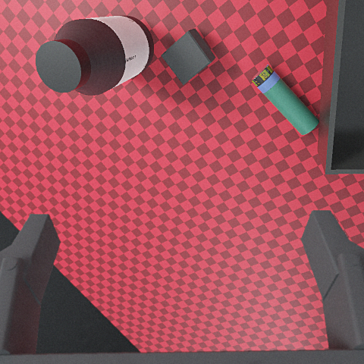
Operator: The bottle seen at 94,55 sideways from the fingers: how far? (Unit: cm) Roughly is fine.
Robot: 5 cm to the left, roughly.
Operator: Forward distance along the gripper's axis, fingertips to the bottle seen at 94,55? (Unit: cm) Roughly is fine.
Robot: Something like 12 cm.
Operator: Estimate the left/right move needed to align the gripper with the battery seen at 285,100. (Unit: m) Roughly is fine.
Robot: My estimate is 0.09 m to the right.
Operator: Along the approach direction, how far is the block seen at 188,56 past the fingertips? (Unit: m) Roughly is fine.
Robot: Around 0.17 m forward.
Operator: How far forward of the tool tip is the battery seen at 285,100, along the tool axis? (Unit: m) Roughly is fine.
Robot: 0.15 m.
